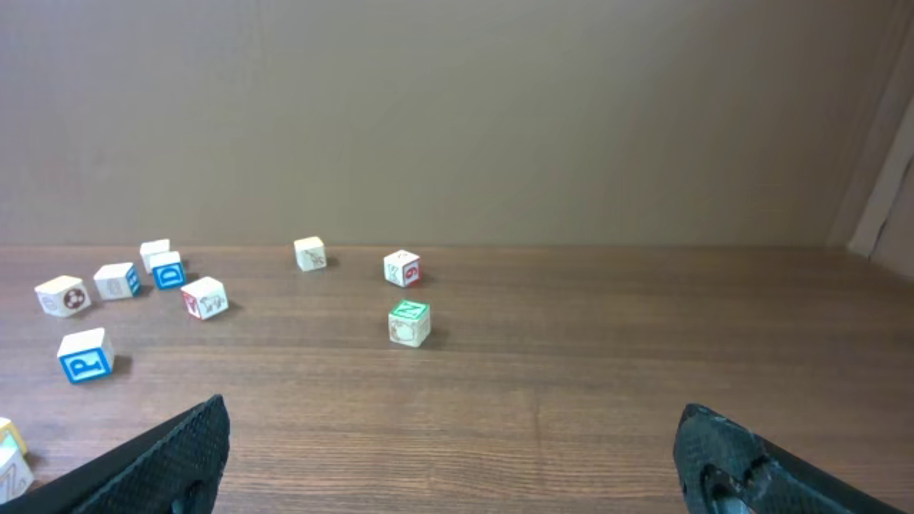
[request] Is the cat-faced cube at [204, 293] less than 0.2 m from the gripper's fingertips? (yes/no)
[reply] No.
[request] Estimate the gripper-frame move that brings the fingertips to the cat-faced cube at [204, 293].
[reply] 0.250 m left / 0.154 m down / 0.330 m forward.
